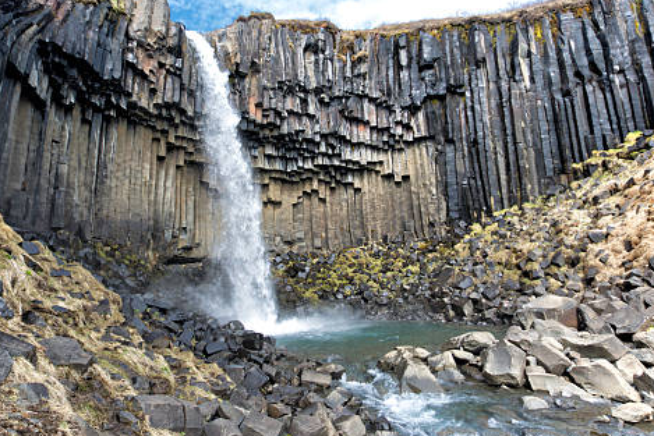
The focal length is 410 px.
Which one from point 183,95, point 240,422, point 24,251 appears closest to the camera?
point 240,422

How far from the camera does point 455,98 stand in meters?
26.3

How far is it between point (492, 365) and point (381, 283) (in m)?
13.6

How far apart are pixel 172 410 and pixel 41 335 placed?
2.14m

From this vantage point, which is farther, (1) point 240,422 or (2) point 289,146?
(2) point 289,146

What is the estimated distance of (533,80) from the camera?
24221 mm

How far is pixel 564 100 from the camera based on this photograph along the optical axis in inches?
922

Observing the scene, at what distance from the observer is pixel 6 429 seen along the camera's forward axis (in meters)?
3.02

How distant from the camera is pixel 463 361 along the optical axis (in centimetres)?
999

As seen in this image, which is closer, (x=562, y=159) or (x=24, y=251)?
(x=24, y=251)

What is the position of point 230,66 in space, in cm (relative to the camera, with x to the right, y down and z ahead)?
(-527, -830, 2198)

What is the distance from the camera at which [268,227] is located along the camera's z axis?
24.9 meters

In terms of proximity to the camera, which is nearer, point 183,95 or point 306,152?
point 183,95

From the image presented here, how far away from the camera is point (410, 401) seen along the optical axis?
330 inches

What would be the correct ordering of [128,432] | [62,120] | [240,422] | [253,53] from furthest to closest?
[253,53]
[62,120]
[240,422]
[128,432]

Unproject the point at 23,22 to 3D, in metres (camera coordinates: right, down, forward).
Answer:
(-9.77, -6.28, 12.49)

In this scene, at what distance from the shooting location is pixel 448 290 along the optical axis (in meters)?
19.7

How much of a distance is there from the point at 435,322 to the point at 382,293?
153 inches

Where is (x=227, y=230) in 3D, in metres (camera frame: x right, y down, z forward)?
(-5.39, 0.65, 22.11)

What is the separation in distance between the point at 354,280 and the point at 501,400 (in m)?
15.0

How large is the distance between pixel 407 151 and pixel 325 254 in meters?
8.54

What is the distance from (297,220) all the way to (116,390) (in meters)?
21.1

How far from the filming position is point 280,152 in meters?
24.5
